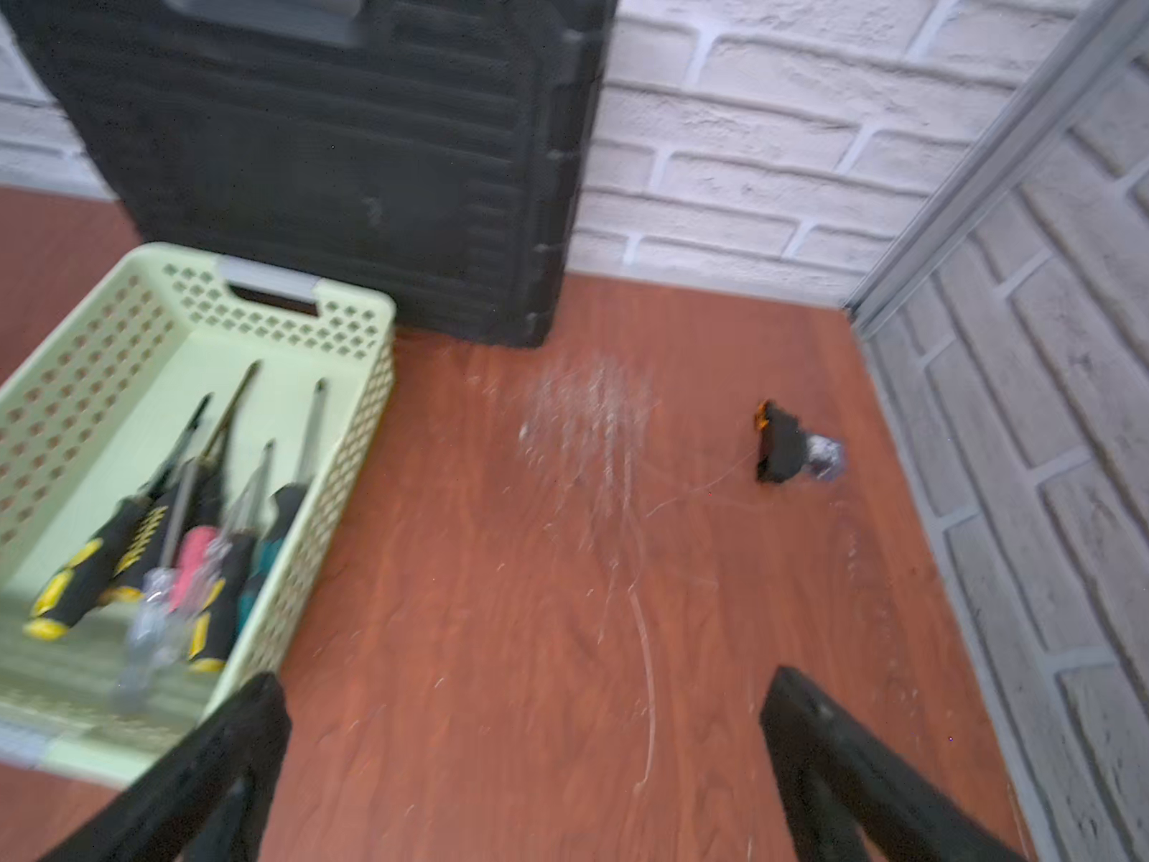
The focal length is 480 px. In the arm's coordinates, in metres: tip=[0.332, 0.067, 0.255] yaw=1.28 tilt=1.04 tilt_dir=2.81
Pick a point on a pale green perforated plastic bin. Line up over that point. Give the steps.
Pale green perforated plastic bin: pixel (64, 441)
Where the gripper would land: (492, 739)
Error right in the picture ≈ -0.303 m
Error up in the picture ≈ 0.164 m
Picture right, in the arm's axes = (cos(yaw), sin(yaw)) = (cos(1.28), sin(1.28)) = (0.287, 0.958)
Picture up, in the arm's axes = (-sin(yaw), cos(yaw)) = (-0.958, 0.287)
Move = error right × picture right + error up × picture up = -0.303 × (0.287, 0.958) + 0.164 × (-0.958, 0.287) = (-0.244, -0.243) m
Goal = tip + move = (0.332, 0.067) + (-0.244, -0.243) = (0.088, -0.176) m
Length of the move = √((-0.244)² + (-0.243)²) = 0.344 m
Lined up already (within 0.02 m)? 0.344 ≥ 0.02, so no
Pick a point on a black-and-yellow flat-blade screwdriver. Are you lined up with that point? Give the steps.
Black-and-yellow flat-blade screwdriver: pixel (141, 558)
Where the gripper would land: (492, 739)
Error right in the picture ≈ -0.231 m
Error up in the picture ≈ 0.094 m
Picture right, in the arm's axes = (cos(yaw), sin(yaw)) = (cos(1.28), sin(1.28)) = (0.287, 0.958)
Picture up, in the arm's axes = (-sin(yaw), cos(yaw)) = (-0.958, 0.287)
Move = error right × picture right + error up × picture up = -0.231 × (0.287, 0.958) + 0.094 × (-0.958, 0.287) = (-0.156, -0.194) m
Goal = tip + move = (0.332, 0.067) + (-0.156, -0.194) = (0.176, -0.127) m
Length of the move = √((-0.156)² + (-0.194)²) = 0.249 m
Lined up (within 0.02 m)? 0.249 ≥ 0.02, so no
